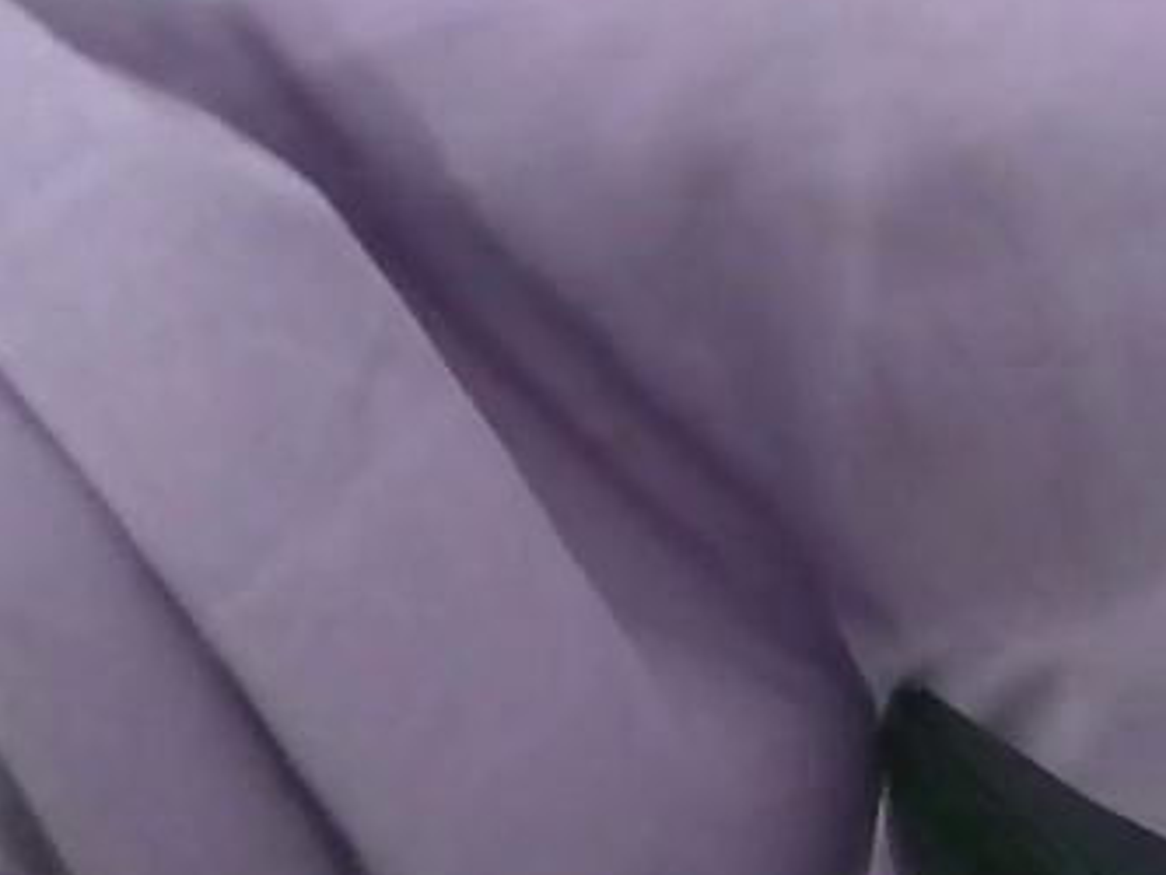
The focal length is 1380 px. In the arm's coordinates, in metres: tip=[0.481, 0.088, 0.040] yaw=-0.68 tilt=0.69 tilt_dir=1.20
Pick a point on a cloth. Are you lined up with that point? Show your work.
Cloth: at (358, 369)
Spot straight below the gripper: (610, 729)
Error right in the picture ≈ -0.007 m
Error up in the picture ≈ 0.042 m
Picture right, in the arm's axes = (cos(yaw), sin(yaw)) = (cos(-0.68), sin(-0.68)) = (0.778, -0.629)
Picture up, in the arm's axes = (-sin(yaw), cos(yaw)) = (0.629, 0.778)
Move = error right × picture right + error up × picture up = -0.007 × (0.778, -0.629) + 0.042 × (0.629, 0.778) = (0.021, 0.037) m
Target = tip + move = (0.481, 0.088) + (0.021, 0.037) = (0.502, 0.125) m
Length of the move = √(0.021² + 0.037²) = 0.043 m
Lined up (within 0.02 m)? 0.043 ≥ 0.02, so no
